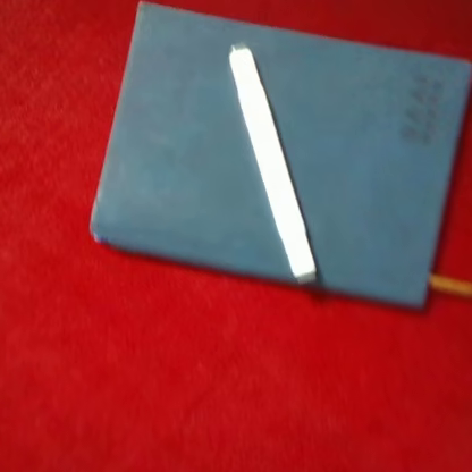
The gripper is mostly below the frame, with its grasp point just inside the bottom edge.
Should the TCP slide left or right to align with the ribbon marker at (464,288)? Tell me briefly.
Confirmed: right.
Tell me whether the jaws would still fall short of the ribbon marker at (464,288) once pushed 120 millimetres along their axis. Answer yes or no.
yes
